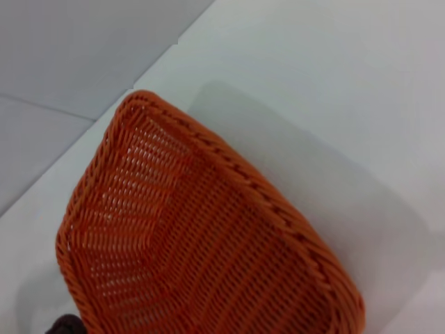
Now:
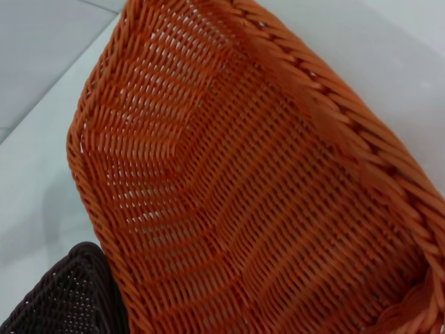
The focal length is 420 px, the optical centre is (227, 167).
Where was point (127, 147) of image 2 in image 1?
[108, 242]
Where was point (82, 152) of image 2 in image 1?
[69, 249]
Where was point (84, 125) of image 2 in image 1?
[71, 226]
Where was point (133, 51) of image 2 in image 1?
[113, 163]
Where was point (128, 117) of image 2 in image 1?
[109, 216]
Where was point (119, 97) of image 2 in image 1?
[102, 200]
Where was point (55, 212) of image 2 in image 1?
[41, 307]
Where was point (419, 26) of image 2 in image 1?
[326, 139]
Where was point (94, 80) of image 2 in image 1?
[81, 188]
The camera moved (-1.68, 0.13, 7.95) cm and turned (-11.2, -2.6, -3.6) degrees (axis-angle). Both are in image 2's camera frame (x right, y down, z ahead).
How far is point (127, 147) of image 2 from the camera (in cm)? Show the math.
Same point in image 1: (108, 242)
Lens distortion: small
Without the rotation = (108, 242) rotated by (11.2, 2.6, 3.6) degrees = (128, 152)
Parallax in y = 152 − 147 = 5 px, too small to triangulate
Depth by eye ≈ 41.2 cm
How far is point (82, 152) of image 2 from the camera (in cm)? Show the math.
Same point in image 1: (69, 249)
Lens distortion: small
Without the rotation = (69, 249) rotated by (11.2, 2.6, 3.6) degrees = (91, 156)
Parallax in x = 91 − 82 = 9 px, too small to triangulate
Depth by eye ≈ 39.3 cm
